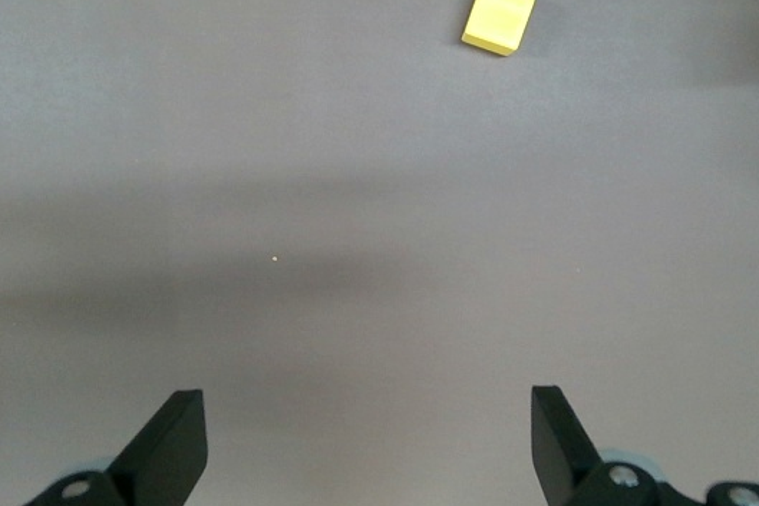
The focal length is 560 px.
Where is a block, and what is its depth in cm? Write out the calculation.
Pixel: (498, 19)
Edge pixels: (469, 9), (525, 28)
Size in pixels = √((525 − 469)² + (28 − 9)²) = 59 px
True size ≈ 5.3 cm
Depth = focal length × true size ÷ size in pixels = 560 × 5.3 ÷ 59 = 50.3 cm
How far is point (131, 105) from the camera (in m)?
0.57
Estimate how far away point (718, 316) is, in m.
0.57
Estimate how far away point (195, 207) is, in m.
0.58
